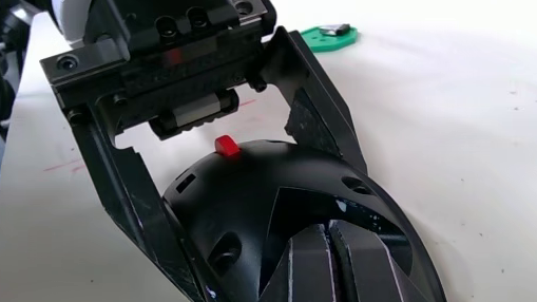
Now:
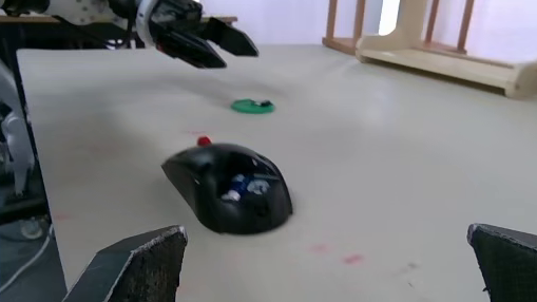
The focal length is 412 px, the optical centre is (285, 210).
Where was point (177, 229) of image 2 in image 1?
on the gripper
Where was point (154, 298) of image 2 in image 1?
on the gripper
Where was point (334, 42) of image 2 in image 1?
out of view
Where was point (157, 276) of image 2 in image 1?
on the gripper
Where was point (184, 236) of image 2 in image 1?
on the gripper
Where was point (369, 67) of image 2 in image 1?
out of view
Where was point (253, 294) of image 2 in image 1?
out of view
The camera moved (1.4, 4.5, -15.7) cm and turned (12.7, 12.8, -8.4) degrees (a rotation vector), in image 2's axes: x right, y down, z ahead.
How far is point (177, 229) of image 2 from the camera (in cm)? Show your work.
Same point in image 1: it moves with the camera, so can't triangulate
Depth by eye ≈ 9.9 cm
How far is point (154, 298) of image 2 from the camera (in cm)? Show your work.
Same point in image 1: it moves with the camera, so can't triangulate
Depth by eye ≈ 8.1 cm
